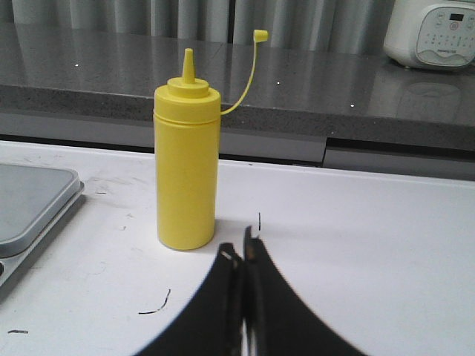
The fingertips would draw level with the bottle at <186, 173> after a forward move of 0.223 meters.
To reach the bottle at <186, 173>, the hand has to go left.
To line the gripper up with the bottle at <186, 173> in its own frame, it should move 0.050 meters left and 0.053 meters down.
